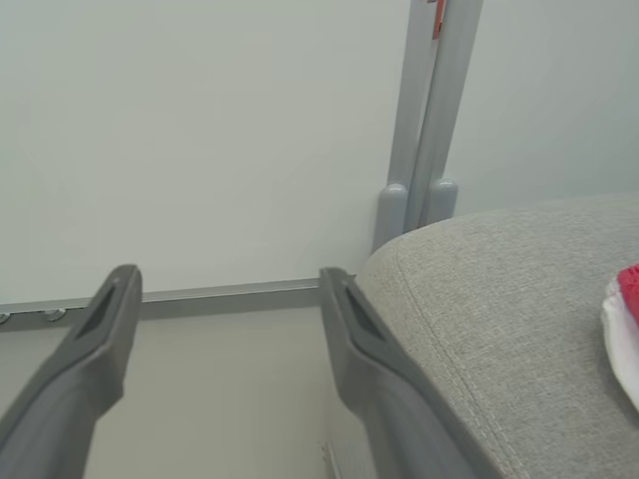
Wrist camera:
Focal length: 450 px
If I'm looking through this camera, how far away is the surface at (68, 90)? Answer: Around 0.463 meters
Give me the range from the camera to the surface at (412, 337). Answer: Around 0.307 meters
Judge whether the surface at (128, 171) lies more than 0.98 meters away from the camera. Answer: Nope
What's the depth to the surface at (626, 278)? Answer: Around 0.247 meters
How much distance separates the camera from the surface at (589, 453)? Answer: Around 0.217 meters
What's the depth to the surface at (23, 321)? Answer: Around 0.671 meters
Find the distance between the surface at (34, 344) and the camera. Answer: Around 0.631 meters
